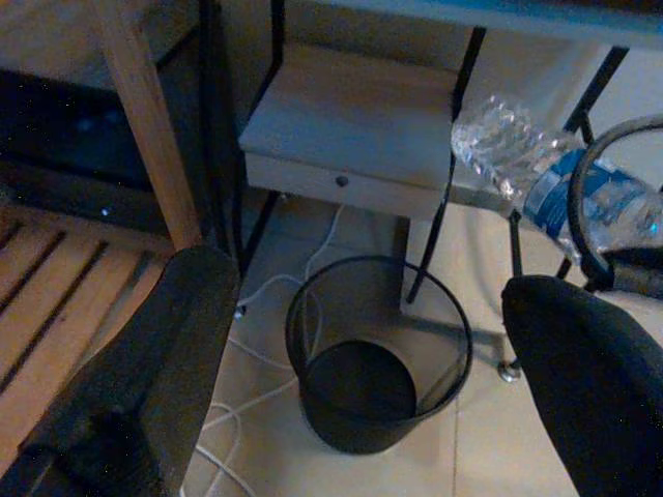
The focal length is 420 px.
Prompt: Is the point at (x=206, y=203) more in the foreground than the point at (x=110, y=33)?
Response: Nope

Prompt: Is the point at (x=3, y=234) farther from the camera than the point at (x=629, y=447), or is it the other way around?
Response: The point at (x=3, y=234)

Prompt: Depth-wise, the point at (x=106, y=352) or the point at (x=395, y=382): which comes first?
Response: The point at (x=106, y=352)

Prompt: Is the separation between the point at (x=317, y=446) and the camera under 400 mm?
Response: Nope

